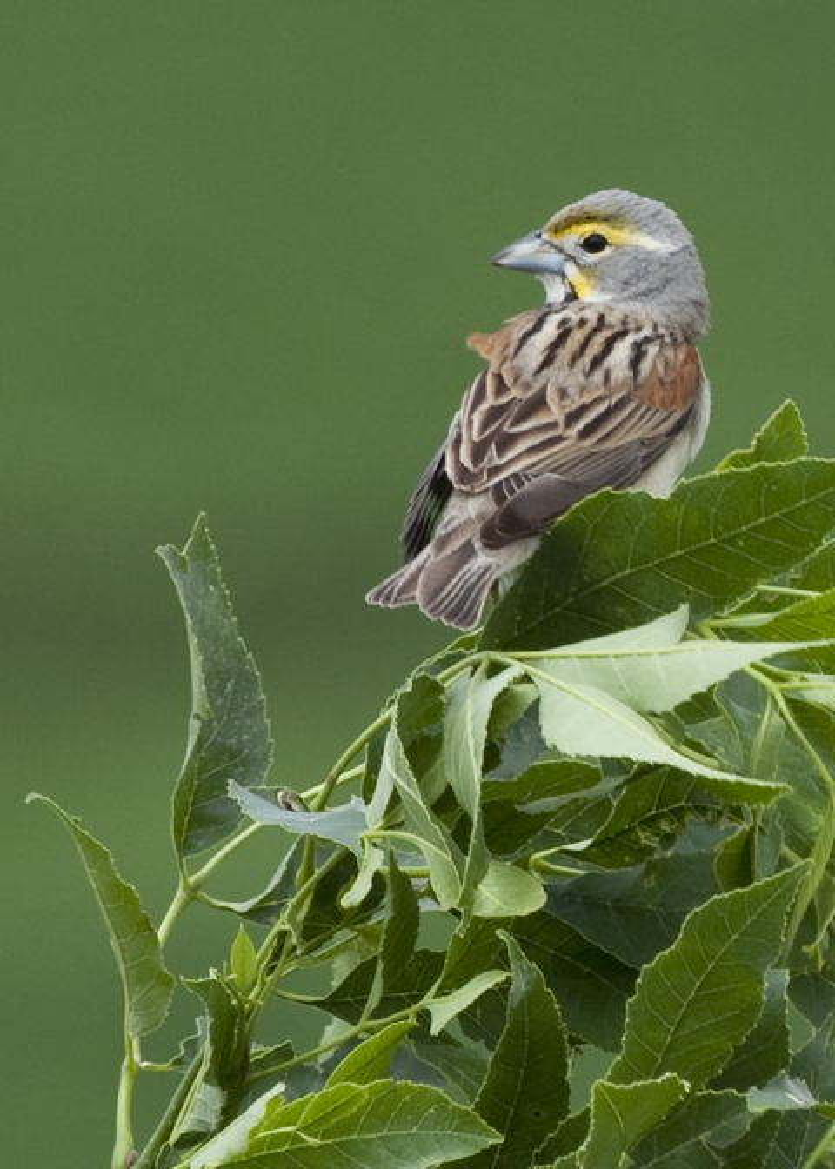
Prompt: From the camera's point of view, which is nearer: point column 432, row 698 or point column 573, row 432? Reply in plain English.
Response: Point column 432, row 698, I think.

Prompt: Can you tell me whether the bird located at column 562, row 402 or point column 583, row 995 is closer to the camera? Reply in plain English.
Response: I'd say point column 583, row 995.

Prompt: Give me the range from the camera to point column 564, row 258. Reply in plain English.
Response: The depth is 83.5 centimetres.

